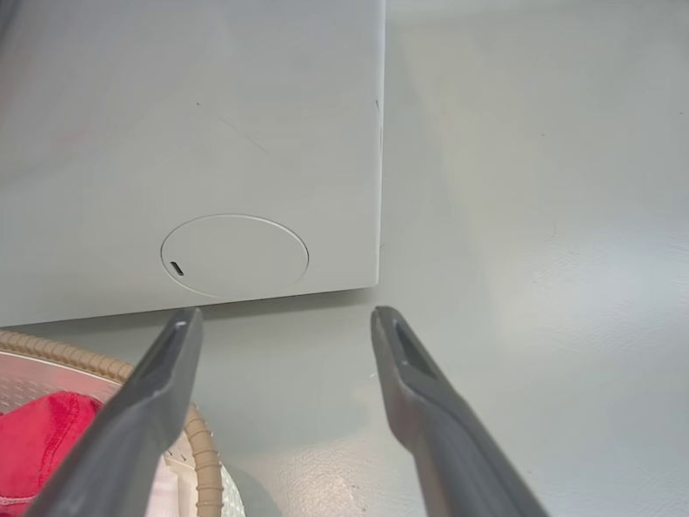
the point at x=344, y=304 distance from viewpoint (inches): 16.3
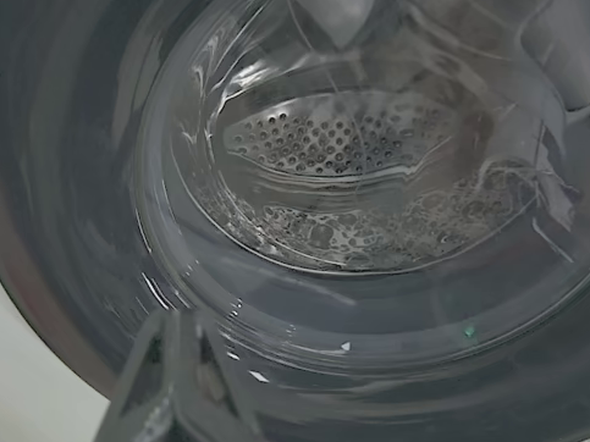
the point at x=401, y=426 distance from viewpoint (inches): 18.2
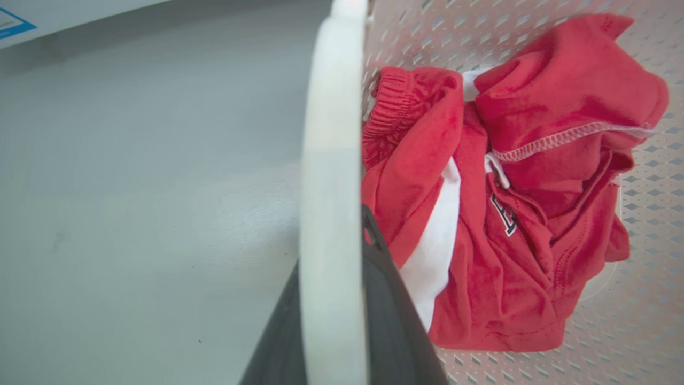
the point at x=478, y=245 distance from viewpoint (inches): 5.9
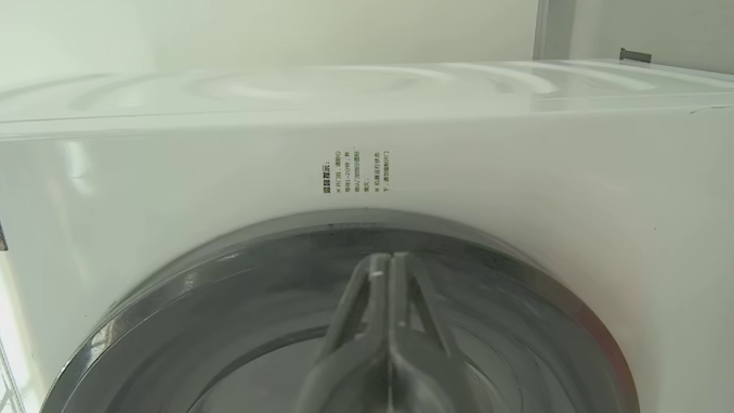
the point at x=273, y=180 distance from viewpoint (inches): 15.4
